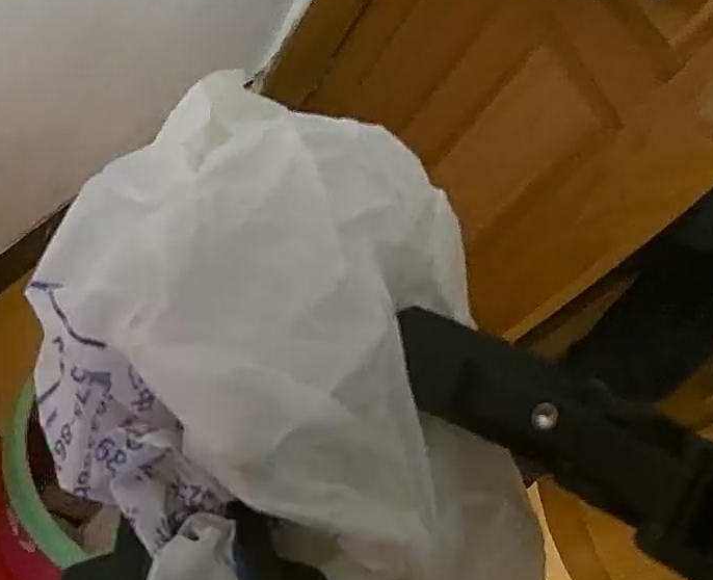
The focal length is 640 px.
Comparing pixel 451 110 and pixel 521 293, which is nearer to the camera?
pixel 521 293

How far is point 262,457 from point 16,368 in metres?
0.956

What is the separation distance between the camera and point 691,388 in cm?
107.4

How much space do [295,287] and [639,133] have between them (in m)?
0.677

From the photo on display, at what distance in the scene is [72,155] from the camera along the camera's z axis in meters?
0.865

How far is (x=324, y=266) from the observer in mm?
99

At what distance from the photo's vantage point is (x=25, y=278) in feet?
3.200

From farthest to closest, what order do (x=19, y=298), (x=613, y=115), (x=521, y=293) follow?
1. (x=19, y=298)
2. (x=521, y=293)
3. (x=613, y=115)

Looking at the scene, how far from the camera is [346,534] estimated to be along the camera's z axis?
9.4 centimetres

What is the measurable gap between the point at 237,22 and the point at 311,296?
109.6 centimetres

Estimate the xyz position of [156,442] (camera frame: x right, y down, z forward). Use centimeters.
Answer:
(-3.1, 2.4, 9.5)

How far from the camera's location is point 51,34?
1.968ft

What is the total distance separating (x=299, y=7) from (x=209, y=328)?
130.5cm

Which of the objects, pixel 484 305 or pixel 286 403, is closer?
pixel 286 403

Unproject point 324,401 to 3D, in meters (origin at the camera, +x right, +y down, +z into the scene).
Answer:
(-0.004, 0.016, 0.092)

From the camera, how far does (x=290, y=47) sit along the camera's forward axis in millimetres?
1317

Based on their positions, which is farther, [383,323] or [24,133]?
[24,133]

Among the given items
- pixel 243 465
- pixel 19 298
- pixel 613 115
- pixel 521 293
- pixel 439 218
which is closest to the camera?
pixel 243 465

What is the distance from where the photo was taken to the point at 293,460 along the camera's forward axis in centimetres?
8.9

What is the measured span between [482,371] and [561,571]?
4.760 feet

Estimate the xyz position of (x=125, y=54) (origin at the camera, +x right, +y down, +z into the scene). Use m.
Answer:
(-0.297, -0.328, 0.789)

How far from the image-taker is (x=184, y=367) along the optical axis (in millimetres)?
86
